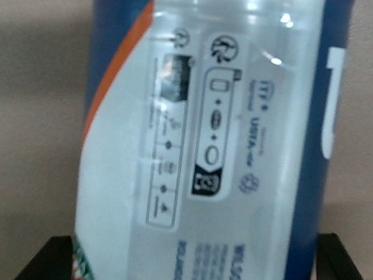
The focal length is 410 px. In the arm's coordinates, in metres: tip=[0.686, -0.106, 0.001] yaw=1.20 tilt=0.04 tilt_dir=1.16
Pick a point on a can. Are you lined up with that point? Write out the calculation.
Can: pixel (222, 145)
Where the gripper would land: (196, 239)
Error right in the image ~ 0.008 m
Error up in the image ~ 0.055 m
Image right, in the arm's axes = (cos(yaw), sin(yaw)) = (cos(1.20), sin(1.20)) = (0.362, 0.932)
Image up, in the arm's axes = (-sin(yaw), cos(yaw)) = (-0.932, 0.362)
Move = error right * image right + error up * image up = 0.008 * (0.362, 0.932) + 0.055 * (-0.932, 0.362) = (-0.048, 0.027) m
Target = tip + move = (0.686, -0.106) + (-0.048, 0.027) = (0.638, -0.079) m
Distance to move = sqrt((-0.048)**2 + 0.027**2) = 0.055 m
Lined up (within 0.02 m)? 0.055 >= 0.02, so no
